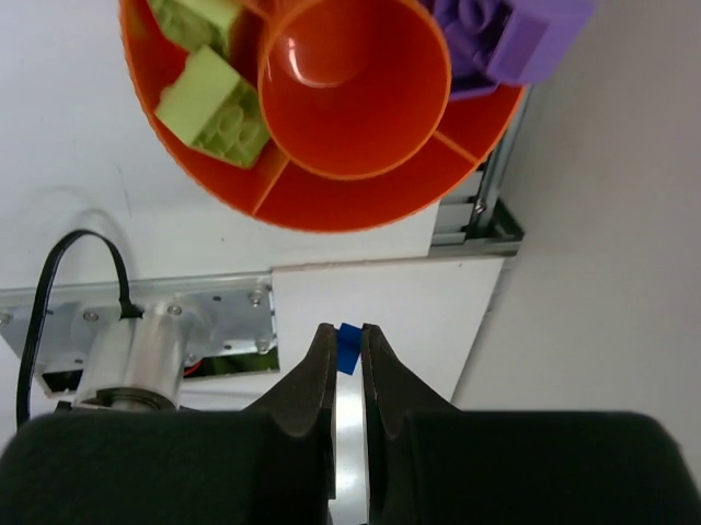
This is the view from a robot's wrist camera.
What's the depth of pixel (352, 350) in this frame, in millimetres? 141 millimetres
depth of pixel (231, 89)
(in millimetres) 151 millimetres
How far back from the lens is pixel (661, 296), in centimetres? 22.7 centimetres
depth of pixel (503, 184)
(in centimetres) 36.2 centimetres
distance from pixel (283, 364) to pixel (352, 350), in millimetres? 284 millimetres
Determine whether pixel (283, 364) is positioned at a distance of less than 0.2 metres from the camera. no
